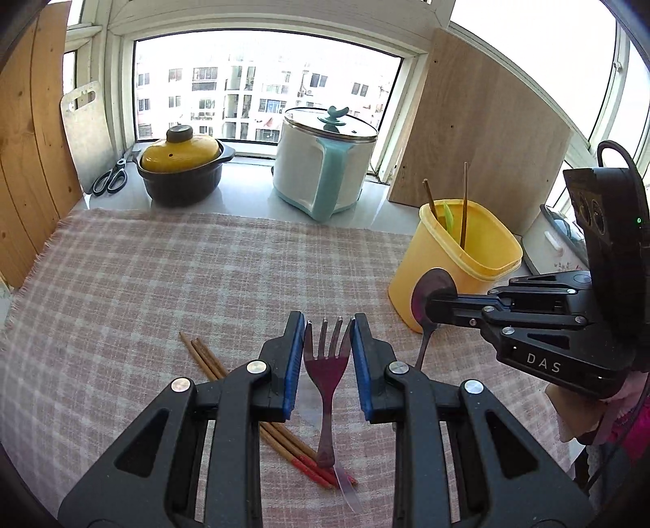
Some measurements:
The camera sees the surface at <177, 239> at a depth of 32.4 cm.
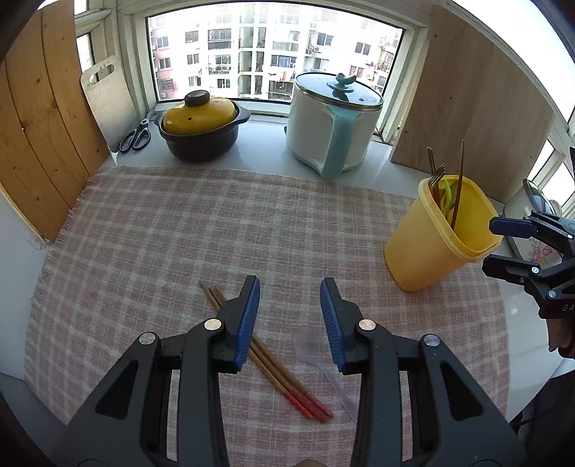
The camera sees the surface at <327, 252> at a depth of 31.6 cm.
